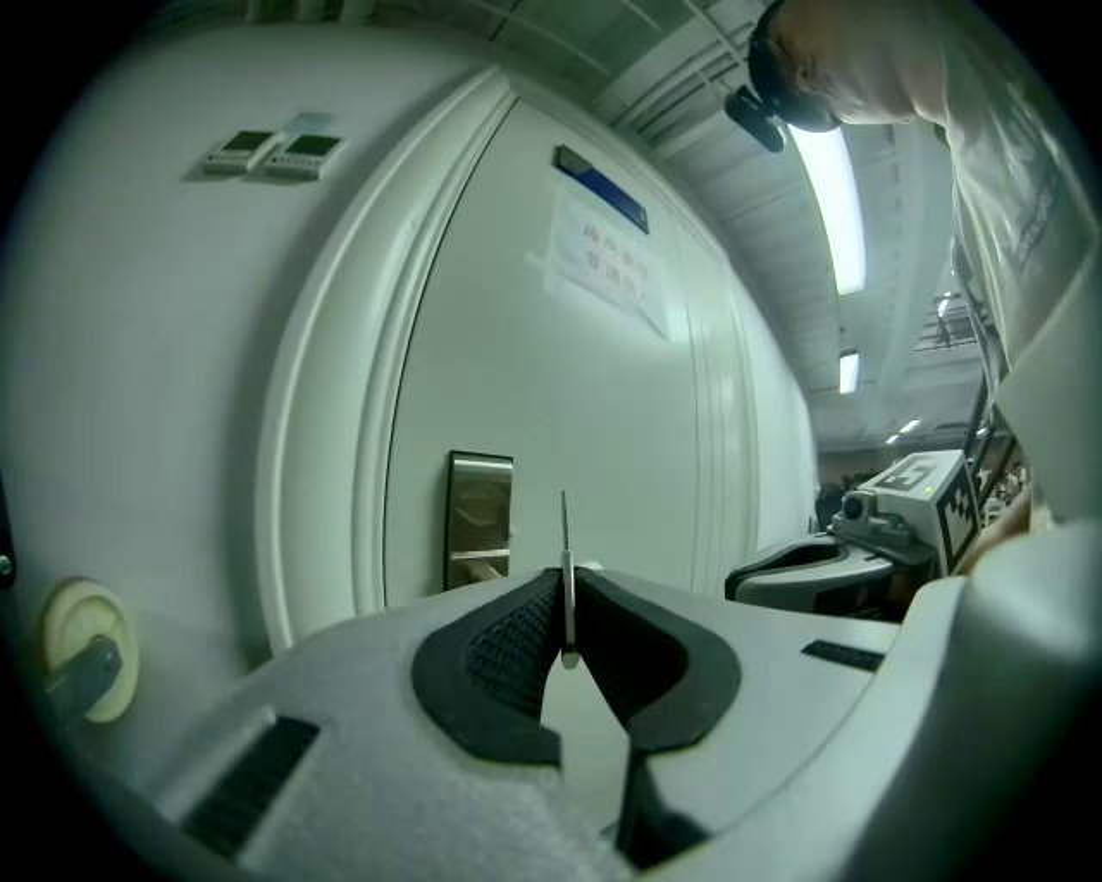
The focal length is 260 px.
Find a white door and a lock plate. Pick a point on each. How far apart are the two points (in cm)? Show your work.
White door: pixel (584, 397), depth ≈ 36.2 cm
Lock plate: pixel (479, 517), depth ≈ 25.6 cm
Offset across the image ≈ 18.5 cm
Depth offset = 36.2 - 25.6 = 10.6 cm
Straight-line distance = sqrt(offset across the image^2 + depth offset^2) = sqrt(18.5^2 + 10.6^2) = 21.3 cm
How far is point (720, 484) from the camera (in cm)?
59.8
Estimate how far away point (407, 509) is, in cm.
22.5
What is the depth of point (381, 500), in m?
0.21
